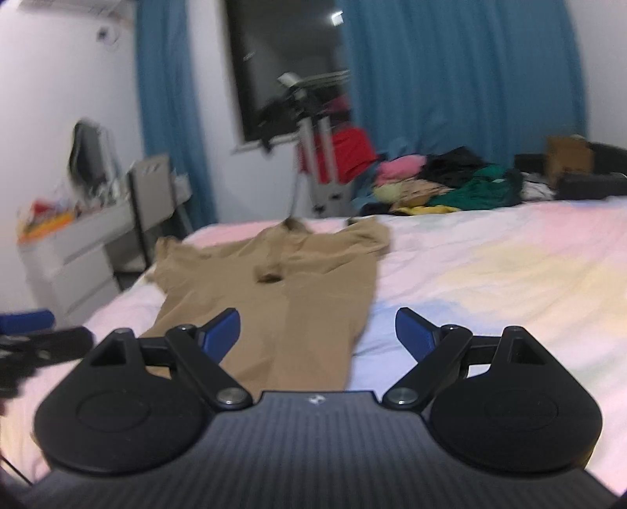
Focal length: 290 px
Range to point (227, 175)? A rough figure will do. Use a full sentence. From the viewpoint of this photo, point (227, 175) is 1.9 meters away.
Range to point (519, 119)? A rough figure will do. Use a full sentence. From the viewpoint of this photo, point (519, 119) is 1.3 meters away.
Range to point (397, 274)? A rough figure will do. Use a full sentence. From the viewpoint of this photo, point (397, 274) is 0.5 meters away.
